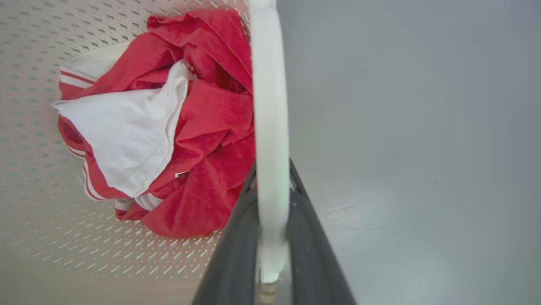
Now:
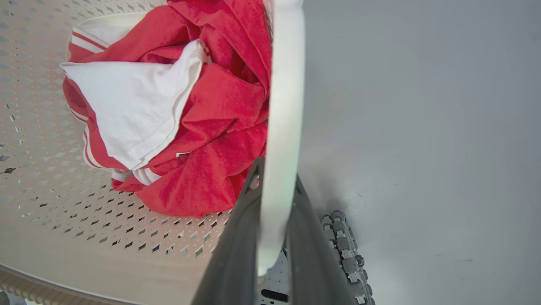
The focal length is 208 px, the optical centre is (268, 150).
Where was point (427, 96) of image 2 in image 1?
[446, 162]
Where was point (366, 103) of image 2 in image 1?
[349, 185]
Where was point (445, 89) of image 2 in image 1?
[472, 147]
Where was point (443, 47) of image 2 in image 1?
[462, 81]
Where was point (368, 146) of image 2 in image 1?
[363, 247]
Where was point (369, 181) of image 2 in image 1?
[371, 295]
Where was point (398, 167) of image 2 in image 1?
[413, 272]
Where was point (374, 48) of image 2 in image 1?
[349, 95]
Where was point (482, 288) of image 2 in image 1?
out of view
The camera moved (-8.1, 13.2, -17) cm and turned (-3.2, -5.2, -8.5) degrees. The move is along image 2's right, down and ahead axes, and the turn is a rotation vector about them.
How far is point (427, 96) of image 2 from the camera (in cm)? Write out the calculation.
Same point in image 1: (446, 162)
Lens distortion: too large to triangulate
Estimated depth ≈ 37.6 cm
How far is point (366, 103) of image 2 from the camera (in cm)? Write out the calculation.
Same point in image 1: (349, 185)
Lens distortion: small
With the camera's turn undone = (349, 185) rotated by (3.2, 5.2, 8.5) degrees = (365, 188)
Disparity in y = 188 - 103 = 85 px
Pixels from centre = 188 - 150 = 38 px
Depth = (focal length × move down - pixels from centre × move ahead) / disparity = (208 × 13.2 - 38 × (-17)) / 85 = (2745.6 - (-646)) / 85 = 3391.6 / 85 = 39.9 cm
